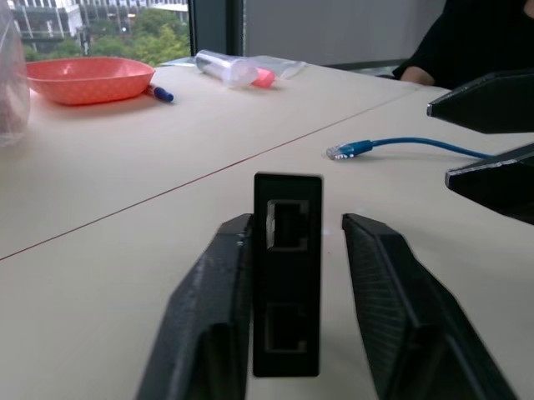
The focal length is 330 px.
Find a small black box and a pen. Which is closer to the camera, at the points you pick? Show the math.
Small black box: at (287, 275), depth ≈ 9.2 cm
Pen: at (161, 93), depth ≈ 45.3 cm
Compare the depths: 9.2 < 45.3
Answer: small black box
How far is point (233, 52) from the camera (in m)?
0.826
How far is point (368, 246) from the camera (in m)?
0.080
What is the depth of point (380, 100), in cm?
52.0
